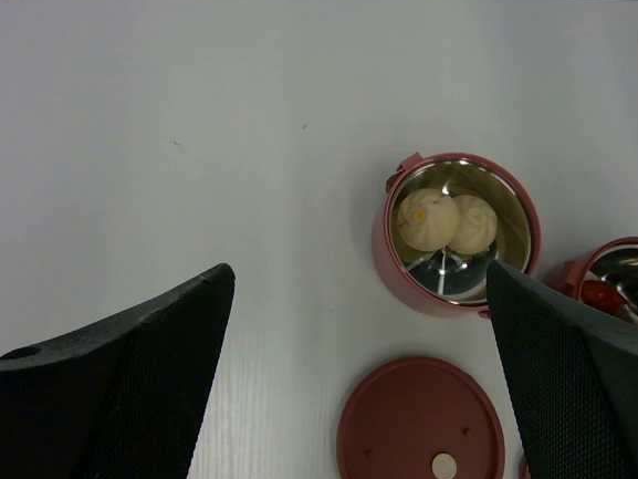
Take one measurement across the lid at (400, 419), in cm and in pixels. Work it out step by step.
True size ≈ 13.9 cm
Opposite edges: (341, 419), (497, 419)
Size in the image = 497 - 341 = 156 px
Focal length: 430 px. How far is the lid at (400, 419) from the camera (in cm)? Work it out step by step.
Distance = focal length × true size / size in the image = 430 × 13.9 / 156 = 38.3 cm
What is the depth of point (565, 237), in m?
0.460
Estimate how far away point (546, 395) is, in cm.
10.0
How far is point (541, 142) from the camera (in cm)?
49.3
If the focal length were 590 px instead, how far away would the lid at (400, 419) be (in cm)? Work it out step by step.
Distance = focal length × true size / size in the image = 590 × 13.9 / 156 = 52.6 cm
